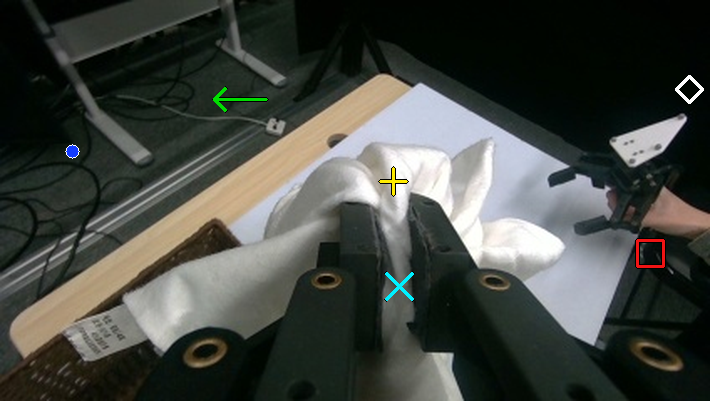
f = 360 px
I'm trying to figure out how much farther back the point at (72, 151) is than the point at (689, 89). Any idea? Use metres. 0.227 m
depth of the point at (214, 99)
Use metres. 1.723 m
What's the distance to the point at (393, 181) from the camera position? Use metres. 0.109 m
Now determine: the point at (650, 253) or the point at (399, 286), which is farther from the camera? the point at (650, 253)
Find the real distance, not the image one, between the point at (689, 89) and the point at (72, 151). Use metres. 2.305 m
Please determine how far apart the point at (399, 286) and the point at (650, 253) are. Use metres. 1.109 m
